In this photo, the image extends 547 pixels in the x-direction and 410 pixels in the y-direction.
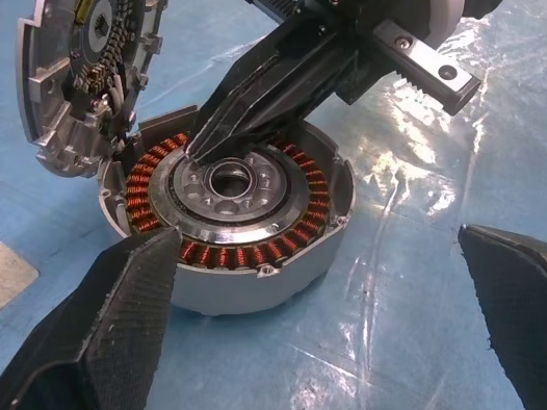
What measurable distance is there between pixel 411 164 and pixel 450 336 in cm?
10.1

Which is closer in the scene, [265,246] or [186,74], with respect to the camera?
[265,246]

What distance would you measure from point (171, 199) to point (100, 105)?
0.039 m

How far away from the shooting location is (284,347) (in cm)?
14.5

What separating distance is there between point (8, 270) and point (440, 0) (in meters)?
0.187

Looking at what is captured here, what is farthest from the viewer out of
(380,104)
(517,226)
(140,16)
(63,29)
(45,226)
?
(380,104)

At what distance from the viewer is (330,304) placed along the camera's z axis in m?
0.159

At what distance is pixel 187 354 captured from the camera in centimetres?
14.0

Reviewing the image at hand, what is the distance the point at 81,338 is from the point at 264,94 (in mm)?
108

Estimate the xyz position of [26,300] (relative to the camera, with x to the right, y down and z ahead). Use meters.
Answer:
(-0.088, 0.034, 0.146)

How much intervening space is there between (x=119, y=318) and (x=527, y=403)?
0.075 m

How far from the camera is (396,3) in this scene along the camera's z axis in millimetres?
143

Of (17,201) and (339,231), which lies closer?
(339,231)

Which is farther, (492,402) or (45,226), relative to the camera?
(45,226)

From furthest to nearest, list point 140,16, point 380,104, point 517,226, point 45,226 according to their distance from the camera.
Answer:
point 380,104 > point 517,226 > point 45,226 > point 140,16

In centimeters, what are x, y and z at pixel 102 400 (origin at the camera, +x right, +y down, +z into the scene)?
(-2.6, 3.0, 6.2)

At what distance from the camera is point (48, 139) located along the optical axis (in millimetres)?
104

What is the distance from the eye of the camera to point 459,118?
26.4 centimetres

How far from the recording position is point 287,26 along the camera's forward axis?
155 mm

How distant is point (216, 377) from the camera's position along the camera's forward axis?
136 millimetres

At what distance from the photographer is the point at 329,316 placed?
0.156m

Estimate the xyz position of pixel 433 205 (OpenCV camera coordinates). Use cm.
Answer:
(8.0, 0.1, 20.4)

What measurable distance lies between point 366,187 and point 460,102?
82 mm
